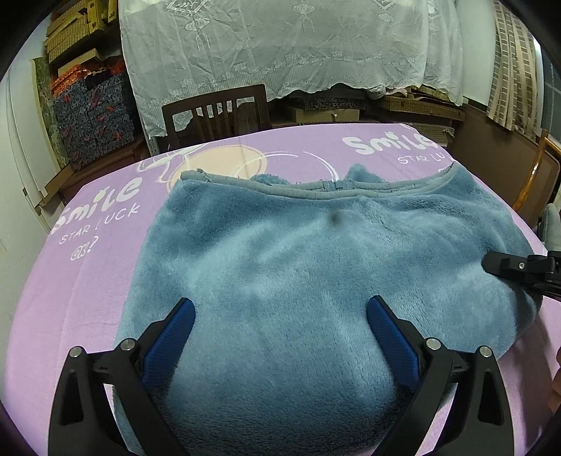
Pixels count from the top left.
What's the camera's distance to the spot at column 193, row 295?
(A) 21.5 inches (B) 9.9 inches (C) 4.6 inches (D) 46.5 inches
C
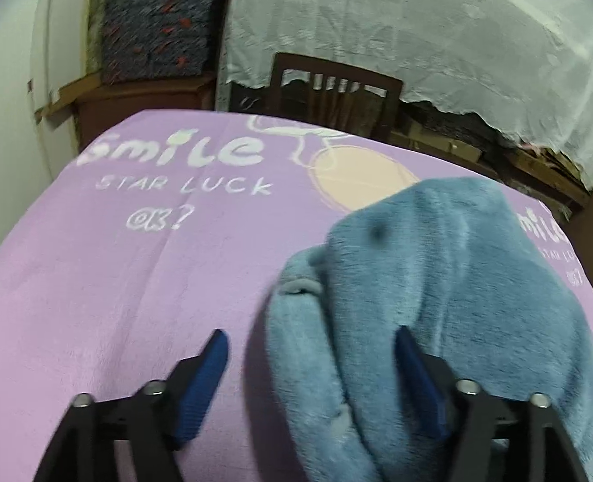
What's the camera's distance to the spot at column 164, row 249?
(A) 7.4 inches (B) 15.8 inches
A
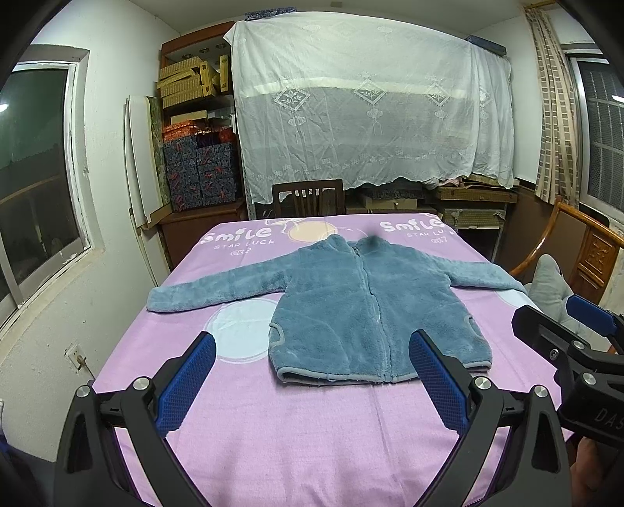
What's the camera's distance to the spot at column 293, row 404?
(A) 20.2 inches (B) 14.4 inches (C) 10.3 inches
C
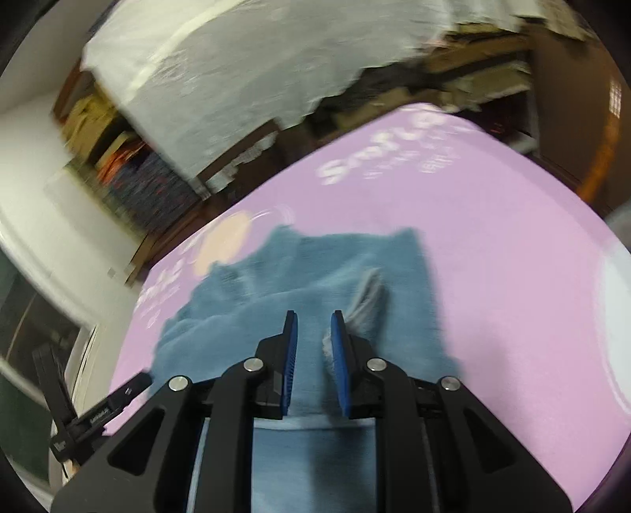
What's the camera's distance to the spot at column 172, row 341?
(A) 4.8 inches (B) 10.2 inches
B
